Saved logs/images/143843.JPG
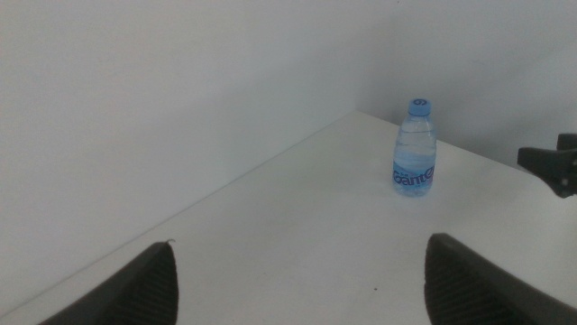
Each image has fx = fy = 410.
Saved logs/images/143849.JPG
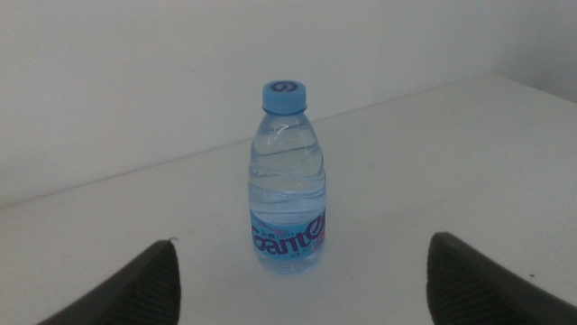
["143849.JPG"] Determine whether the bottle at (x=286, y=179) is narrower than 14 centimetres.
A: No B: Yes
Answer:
B
